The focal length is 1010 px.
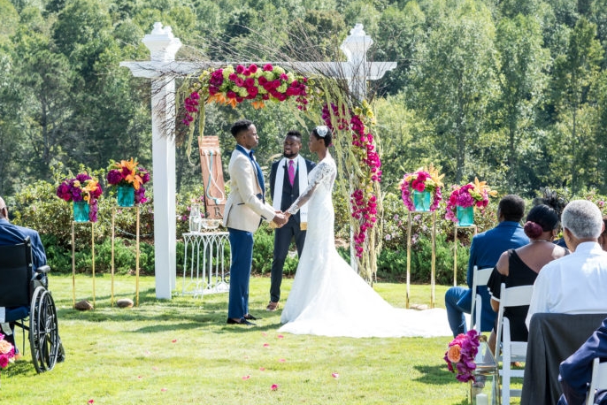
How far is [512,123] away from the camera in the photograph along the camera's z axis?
5645 cm

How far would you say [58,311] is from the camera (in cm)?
1097

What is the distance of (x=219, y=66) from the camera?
11450mm

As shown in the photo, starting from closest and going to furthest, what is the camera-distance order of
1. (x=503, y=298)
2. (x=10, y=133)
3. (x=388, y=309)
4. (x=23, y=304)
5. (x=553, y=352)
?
1. (x=553, y=352)
2. (x=503, y=298)
3. (x=23, y=304)
4. (x=388, y=309)
5. (x=10, y=133)

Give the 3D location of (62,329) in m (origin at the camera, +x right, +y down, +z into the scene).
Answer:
(-2.34, 1.23, 9.86)

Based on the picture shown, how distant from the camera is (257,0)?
68.7m

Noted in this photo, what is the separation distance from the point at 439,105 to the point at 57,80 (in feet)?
68.6

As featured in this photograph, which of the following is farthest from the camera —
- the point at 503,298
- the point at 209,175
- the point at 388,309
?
the point at 209,175

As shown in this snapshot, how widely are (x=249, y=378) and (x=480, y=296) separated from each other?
182 centimetres

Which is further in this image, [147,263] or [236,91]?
[147,263]

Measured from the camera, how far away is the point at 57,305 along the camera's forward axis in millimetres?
11677

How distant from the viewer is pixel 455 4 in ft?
235

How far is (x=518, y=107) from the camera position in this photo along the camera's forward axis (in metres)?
56.4

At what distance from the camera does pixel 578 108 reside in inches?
2266

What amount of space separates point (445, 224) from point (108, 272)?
16.8ft

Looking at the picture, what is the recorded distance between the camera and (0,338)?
659 centimetres

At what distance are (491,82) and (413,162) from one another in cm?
686

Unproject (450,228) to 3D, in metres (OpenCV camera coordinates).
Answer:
(2.17, 0.38, 14.92)

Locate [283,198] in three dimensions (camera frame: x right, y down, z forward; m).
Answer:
(-0.22, -0.05, 11.22)

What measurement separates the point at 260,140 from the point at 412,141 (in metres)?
12.2

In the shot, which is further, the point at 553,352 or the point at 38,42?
the point at 38,42

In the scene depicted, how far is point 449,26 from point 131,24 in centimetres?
1846

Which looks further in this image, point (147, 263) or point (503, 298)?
point (147, 263)
